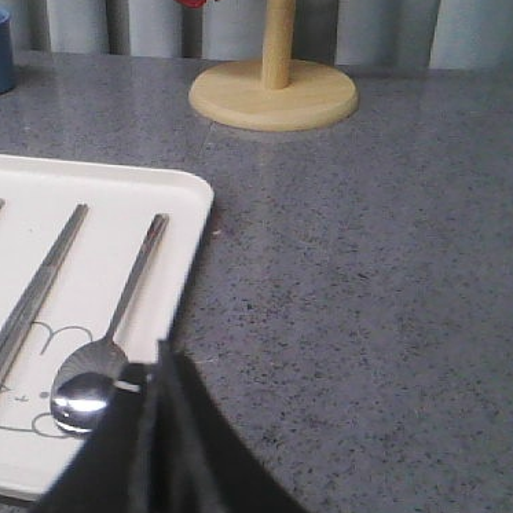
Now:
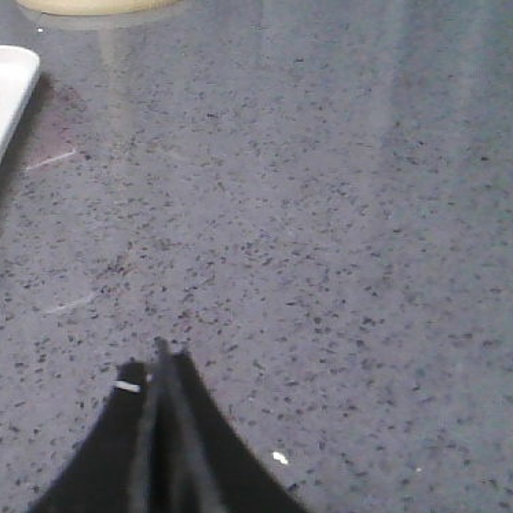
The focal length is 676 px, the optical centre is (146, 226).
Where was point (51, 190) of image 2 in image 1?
[217, 339]
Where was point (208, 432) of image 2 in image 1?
on the gripper
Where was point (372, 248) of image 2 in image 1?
[497, 463]
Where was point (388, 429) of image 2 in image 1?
out of view
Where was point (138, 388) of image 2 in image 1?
on the gripper
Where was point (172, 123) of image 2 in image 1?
[326, 279]
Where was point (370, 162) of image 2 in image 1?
[507, 361]
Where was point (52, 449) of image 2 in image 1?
out of view
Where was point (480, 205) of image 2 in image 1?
out of view
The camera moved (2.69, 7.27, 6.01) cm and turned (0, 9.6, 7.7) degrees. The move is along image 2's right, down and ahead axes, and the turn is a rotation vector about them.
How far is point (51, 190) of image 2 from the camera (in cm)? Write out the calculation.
Match in image 1: (217, 339)
Lens distortion: small
Without the rotation = (217, 339) rotated by (0, -9.6, -7.7) degrees = (118, 336)
Shift in y = 336 - 190 = 146 px
Pixels from centre = 336 - 226 = 110 px
Depth = (focal length * move down - pixels from centre * move ahead) / shift = (676 * 7.27 - 110 * 6.01) / 146 = (4914.52 - 661.1) / 146 = 4253.42 / 146 = 29.1 cm
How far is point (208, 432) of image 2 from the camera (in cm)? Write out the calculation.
Match in image 1: it moves with the camera, so can't triangulate
Depth by eye ~ 8.8 cm
